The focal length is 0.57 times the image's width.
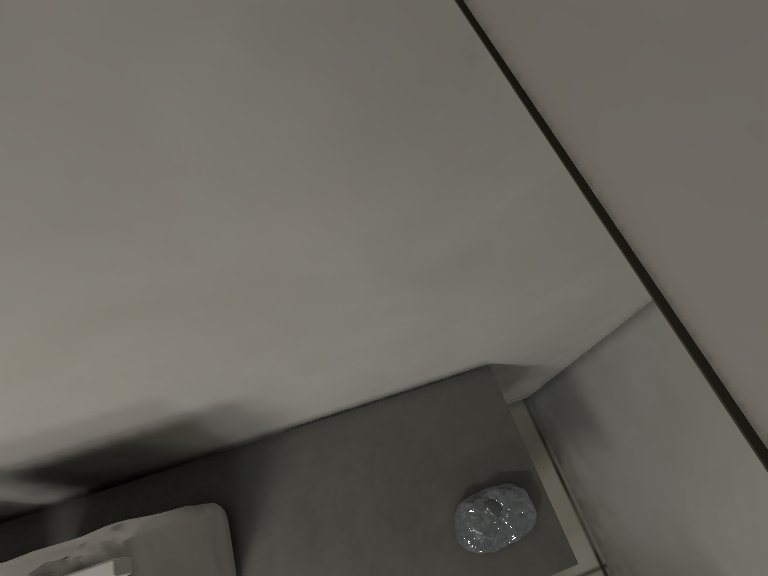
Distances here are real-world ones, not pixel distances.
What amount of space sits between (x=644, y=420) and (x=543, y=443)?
2.835ft

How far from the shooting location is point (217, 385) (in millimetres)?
846

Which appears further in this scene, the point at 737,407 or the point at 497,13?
the point at 497,13

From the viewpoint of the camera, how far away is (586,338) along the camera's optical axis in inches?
62.13

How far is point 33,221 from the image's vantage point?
0.383m

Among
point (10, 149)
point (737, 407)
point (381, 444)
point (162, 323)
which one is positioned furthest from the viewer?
point (381, 444)

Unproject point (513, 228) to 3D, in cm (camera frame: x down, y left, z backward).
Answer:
(-9.0, -19.5, -67.8)

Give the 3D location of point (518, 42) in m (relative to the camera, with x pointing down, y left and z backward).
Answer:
(-0.073, -0.040, -0.134)

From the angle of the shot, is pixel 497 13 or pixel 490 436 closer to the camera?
pixel 497 13

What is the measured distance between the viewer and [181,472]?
1.241 m

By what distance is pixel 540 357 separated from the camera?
1.610m

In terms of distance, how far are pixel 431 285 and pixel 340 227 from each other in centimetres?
27.3

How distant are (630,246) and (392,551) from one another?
1.267 metres

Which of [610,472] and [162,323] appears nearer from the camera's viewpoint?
[162,323]

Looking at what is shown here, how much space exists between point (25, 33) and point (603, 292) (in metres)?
1.174

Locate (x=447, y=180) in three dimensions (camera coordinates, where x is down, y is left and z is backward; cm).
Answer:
(-12.4, -7.3, -52.1)

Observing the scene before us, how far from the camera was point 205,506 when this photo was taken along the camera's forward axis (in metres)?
1.081

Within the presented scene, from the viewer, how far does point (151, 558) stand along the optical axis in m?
0.744

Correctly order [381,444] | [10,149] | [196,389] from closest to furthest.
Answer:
[10,149]
[196,389]
[381,444]

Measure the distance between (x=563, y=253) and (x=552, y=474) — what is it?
1856 mm

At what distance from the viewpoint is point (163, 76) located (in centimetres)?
31.2

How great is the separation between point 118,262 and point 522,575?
1207 mm

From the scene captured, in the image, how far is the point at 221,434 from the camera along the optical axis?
1147 mm
